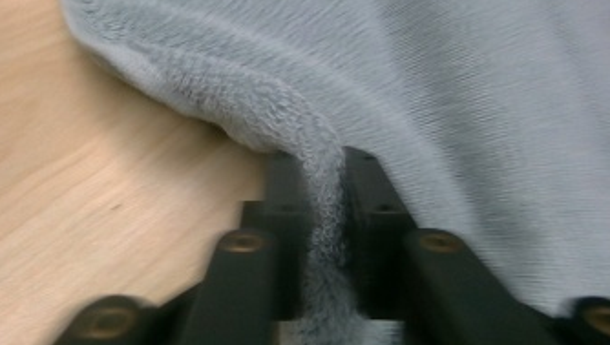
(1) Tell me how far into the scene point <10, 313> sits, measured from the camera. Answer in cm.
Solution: approximately 10.2 cm
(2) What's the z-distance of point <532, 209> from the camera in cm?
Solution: approximately 16.5 cm
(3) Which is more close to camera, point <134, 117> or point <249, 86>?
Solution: point <249, 86>
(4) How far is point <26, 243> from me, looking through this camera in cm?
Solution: approximately 10.9 cm
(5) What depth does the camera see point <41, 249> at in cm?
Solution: approximately 11.0 cm
